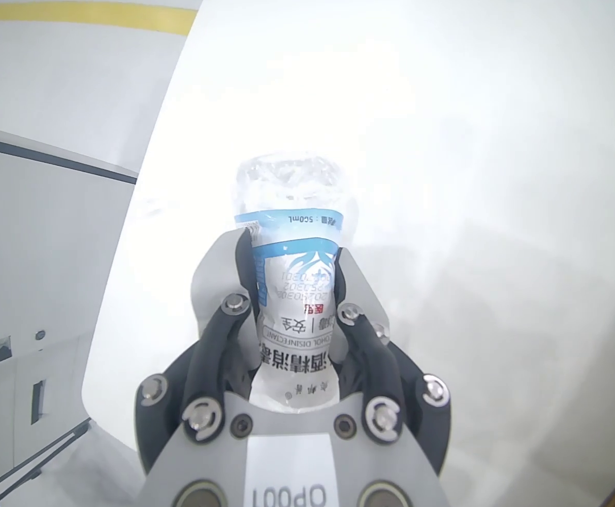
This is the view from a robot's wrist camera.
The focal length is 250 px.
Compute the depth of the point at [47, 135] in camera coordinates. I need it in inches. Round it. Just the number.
37
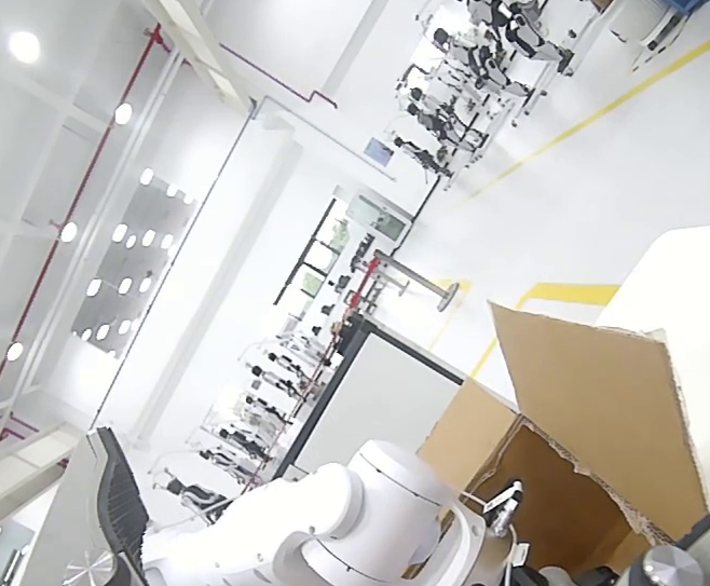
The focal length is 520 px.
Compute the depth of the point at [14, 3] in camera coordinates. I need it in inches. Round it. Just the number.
128
